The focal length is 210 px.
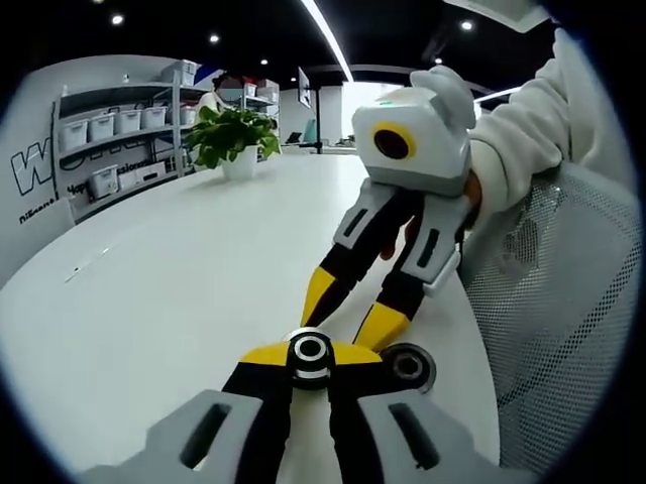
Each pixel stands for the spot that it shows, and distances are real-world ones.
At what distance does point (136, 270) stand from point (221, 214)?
217 mm

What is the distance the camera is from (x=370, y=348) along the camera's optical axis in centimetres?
11.2

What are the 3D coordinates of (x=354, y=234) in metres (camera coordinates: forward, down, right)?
(0.156, -0.008, 0.027)

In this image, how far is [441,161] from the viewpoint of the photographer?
0.336ft

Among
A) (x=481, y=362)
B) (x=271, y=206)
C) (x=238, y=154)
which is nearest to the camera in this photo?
(x=481, y=362)

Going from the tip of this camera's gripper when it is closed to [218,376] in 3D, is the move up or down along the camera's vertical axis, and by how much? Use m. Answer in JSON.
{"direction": "down", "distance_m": 0.032}

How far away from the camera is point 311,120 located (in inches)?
72.77

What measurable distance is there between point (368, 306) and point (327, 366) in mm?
80

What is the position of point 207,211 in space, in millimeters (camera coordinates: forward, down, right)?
(428, -78, -248)

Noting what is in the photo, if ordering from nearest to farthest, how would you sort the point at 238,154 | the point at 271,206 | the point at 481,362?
the point at 481,362
the point at 271,206
the point at 238,154

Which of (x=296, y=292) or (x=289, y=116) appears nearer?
(x=296, y=292)

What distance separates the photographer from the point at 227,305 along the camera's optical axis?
181 mm

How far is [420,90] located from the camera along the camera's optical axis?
97mm

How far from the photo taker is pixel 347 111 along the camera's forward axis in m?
4.677

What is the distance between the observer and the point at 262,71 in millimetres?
3483

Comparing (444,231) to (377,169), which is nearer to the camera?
(444,231)

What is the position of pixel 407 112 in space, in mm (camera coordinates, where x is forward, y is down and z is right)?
(92, -72, 48)

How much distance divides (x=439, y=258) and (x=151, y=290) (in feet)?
0.915

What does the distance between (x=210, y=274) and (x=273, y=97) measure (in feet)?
15.165

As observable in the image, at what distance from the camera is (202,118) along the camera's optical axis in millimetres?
616

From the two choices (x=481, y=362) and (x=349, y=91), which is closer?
(x=481, y=362)

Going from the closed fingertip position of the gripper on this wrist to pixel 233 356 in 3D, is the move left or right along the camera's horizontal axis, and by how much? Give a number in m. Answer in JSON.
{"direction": "left", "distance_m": 0.066}

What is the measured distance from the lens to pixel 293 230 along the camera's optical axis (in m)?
0.328

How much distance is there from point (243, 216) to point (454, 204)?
0.358 meters

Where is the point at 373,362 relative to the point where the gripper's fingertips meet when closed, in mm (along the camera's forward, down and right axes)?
(-35, -8, 21)

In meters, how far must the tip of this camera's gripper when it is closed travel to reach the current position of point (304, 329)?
0.028

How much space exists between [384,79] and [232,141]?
17.870 ft
